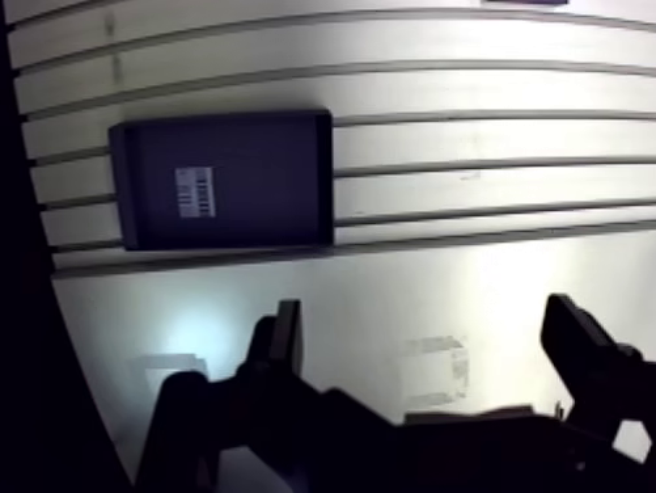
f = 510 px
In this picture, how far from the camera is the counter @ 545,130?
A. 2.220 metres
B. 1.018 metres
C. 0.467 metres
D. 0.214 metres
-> C.
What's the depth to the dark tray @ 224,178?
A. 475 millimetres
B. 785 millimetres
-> A.
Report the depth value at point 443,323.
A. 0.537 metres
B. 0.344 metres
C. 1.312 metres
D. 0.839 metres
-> A.
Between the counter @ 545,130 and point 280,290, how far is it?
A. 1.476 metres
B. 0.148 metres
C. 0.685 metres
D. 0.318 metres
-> D.
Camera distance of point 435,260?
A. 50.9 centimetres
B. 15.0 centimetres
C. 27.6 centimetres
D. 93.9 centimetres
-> A.
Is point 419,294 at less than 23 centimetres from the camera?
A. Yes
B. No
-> B.
